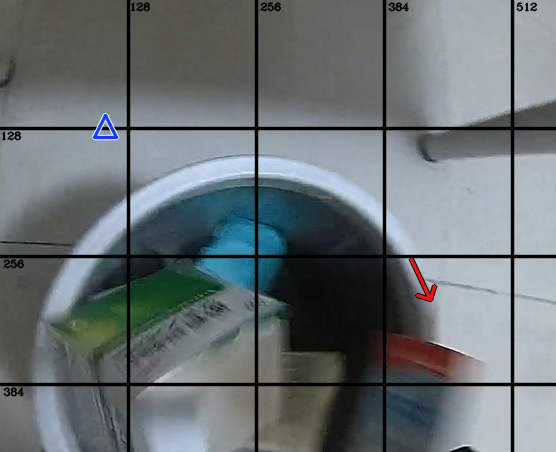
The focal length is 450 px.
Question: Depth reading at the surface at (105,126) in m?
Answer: 0.458 m.

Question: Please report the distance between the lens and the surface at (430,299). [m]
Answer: 0.268 m.

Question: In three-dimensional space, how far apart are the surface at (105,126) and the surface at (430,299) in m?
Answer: 0.369 m.

